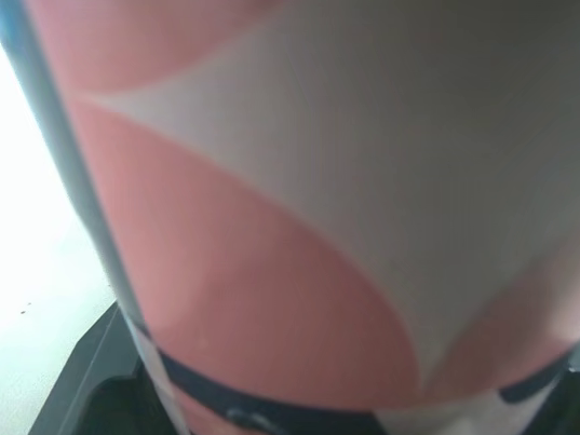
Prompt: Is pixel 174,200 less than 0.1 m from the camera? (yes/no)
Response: yes

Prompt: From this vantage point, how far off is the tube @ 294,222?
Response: 4.5 cm

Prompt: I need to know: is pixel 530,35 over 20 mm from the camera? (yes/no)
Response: yes

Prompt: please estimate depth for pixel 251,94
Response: 4.1 cm

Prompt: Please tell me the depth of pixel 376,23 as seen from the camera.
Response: 3.6 cm

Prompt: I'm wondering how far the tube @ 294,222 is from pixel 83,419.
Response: 4.1 cm

